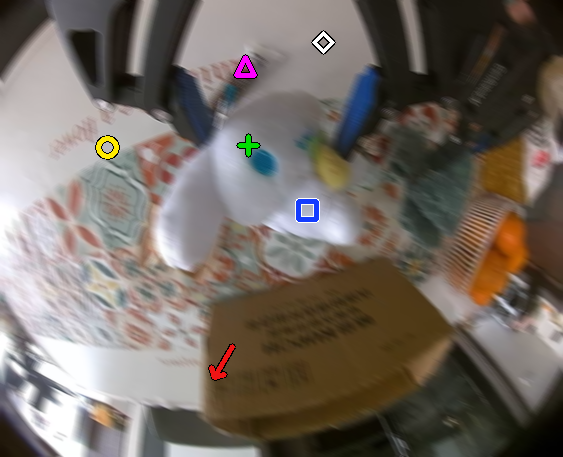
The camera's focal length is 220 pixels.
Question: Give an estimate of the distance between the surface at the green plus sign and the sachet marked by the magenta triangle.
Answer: 122 millimetres

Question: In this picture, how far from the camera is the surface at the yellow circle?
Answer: 169 millimetres

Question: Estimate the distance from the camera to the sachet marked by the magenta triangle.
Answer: 157 millimetres

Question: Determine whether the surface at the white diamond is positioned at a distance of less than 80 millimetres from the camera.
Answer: no

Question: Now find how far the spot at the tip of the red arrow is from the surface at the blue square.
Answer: 161 millimetres

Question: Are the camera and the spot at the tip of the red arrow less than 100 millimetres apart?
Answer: no

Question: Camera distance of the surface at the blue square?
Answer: 104 millimetres

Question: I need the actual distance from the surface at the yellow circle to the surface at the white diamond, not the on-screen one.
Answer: 253 millimetres

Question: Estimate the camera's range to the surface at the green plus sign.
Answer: 89 millimetres

